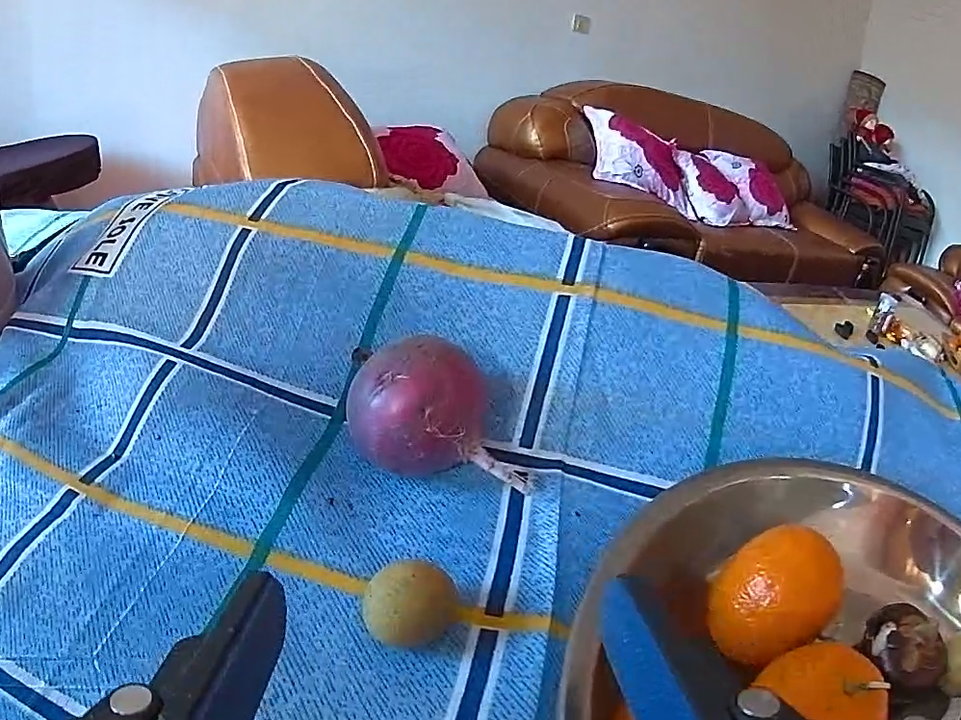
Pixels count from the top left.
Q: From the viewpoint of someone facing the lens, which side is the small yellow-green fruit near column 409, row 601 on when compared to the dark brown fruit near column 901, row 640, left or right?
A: Right.
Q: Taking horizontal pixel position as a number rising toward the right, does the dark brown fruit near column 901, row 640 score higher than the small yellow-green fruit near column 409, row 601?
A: Yes.
